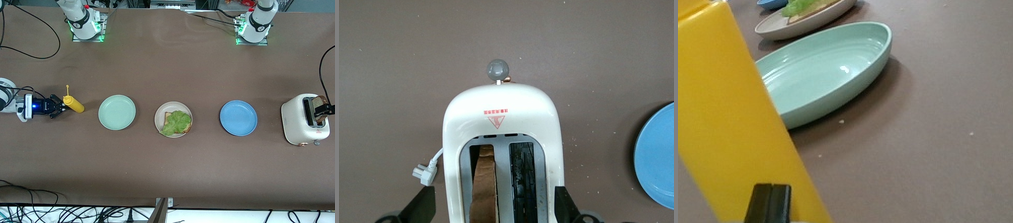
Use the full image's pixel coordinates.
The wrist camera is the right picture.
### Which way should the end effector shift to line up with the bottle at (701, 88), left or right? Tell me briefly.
Left, judging by the image.

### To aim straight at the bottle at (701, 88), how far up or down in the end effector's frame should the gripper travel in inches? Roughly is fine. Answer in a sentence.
Offset is 2 in up.

